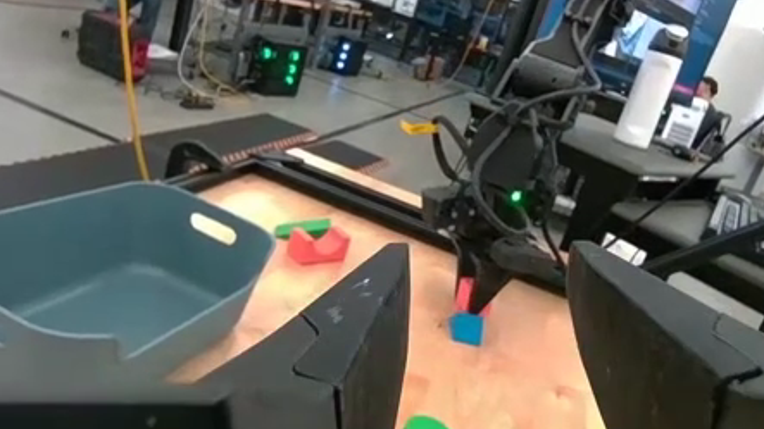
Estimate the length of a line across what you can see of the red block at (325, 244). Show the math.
True size ≈ 6.5 cm
Opposite edges: (288, 248), (348, 243)
Apparent size = √((348 − 288)² + (248 − 243)²) = 60 px
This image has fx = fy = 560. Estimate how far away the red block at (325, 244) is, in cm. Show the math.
Depth = focal length × true size / apparent size = 560 × 6.5 / 60 = 60.7 cm
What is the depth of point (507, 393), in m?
0.492
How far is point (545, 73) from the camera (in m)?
0.551
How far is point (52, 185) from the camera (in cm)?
229.5
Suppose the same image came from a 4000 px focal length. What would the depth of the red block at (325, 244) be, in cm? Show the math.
Depth = focal length × true size / apparent size = 4000 × 6.5 / 60 = 433.3 cm
